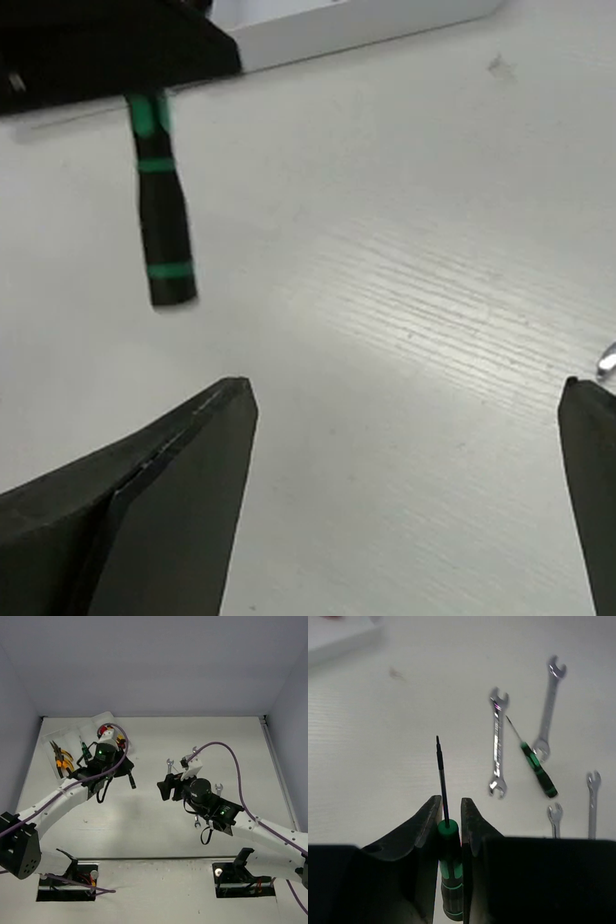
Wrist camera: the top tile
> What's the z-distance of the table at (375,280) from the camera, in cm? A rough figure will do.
38
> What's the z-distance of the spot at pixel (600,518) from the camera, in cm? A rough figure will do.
11
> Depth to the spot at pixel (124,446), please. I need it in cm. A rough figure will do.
11
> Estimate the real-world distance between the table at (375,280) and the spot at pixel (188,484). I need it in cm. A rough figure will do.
27
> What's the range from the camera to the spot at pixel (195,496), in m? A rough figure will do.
0.12
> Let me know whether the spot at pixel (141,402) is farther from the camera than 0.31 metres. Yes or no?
yes
